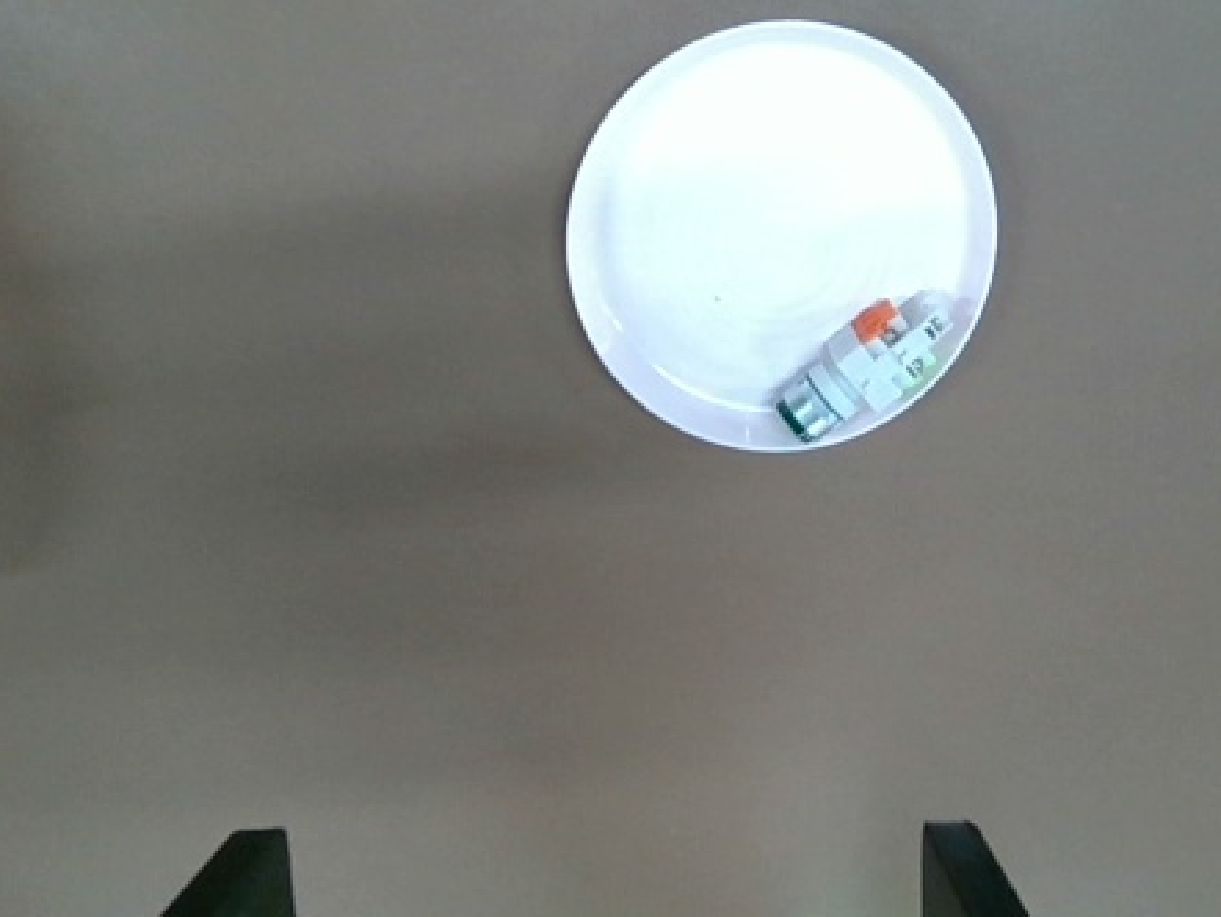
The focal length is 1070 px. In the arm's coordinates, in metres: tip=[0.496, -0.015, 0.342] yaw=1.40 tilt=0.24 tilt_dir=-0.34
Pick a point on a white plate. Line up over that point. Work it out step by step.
White plate: pixel (785, 178)
Spot straight below the gripper: (675, 326)
Offset right in the image: about 0.049 m
Offset up in the image: about 0.065 m
Image right, in the arm's axes = (cos(yaw), sin(yaw)) = (cos(1.40), sin(1.40)) = (0.170, 0.985)
Image up, in the arm's axes = (-sin(yaw), cos(yaw)) = (-0.985, 0.170)
Move = offset right * image right + offset up * image up = 0.049 * (0.170, 0.985) + 0.065 * (-0.985, 0.170) = (-0.056, 0.059) m
Goal = tip + move = (0.496, -0.015) + (-0.056, 0.059) = (0.440, 0.044) m
Length of the move = sqrt((-0.056)^2 + 0.059^2) = 0.081 m
Lined up to begin with (within 0.02 m)? 0.081 >= 0.02, so no
